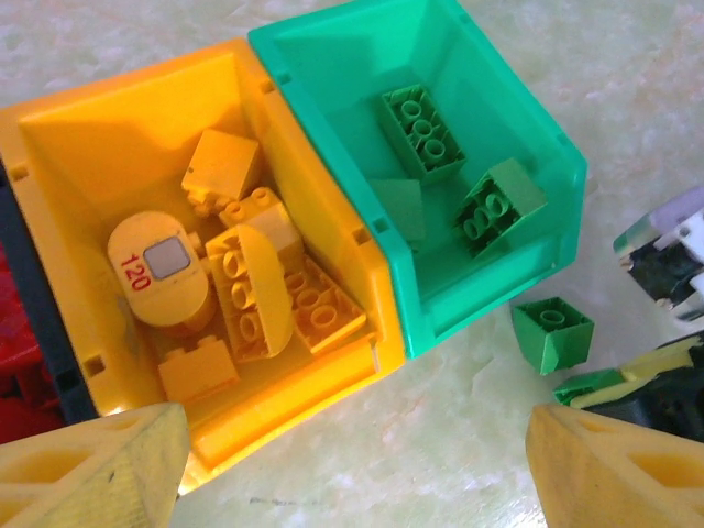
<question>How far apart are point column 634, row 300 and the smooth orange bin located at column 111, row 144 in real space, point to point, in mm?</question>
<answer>That's roughly 329 mm.</answer>
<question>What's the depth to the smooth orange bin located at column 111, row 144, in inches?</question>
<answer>The camera is 8.7 in from the smooth orange bin located at column 111, row 144.</answer>
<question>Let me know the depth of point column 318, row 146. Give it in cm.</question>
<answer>About 20.1 cm.</answer>
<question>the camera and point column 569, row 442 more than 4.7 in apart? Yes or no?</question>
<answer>No</answer>
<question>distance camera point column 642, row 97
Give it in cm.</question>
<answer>I'd say 34.8 cm.</answer>
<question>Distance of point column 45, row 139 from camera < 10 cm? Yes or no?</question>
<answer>No</answer>
